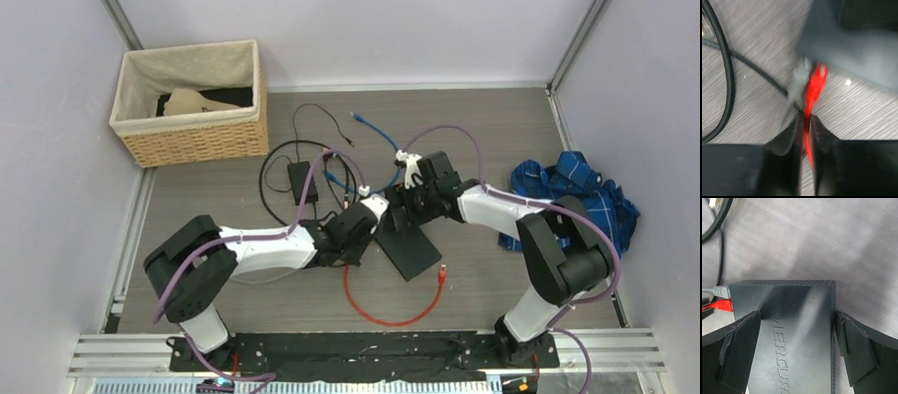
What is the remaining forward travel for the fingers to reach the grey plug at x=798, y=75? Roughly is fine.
Approx. 1 in
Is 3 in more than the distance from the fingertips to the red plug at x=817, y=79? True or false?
True
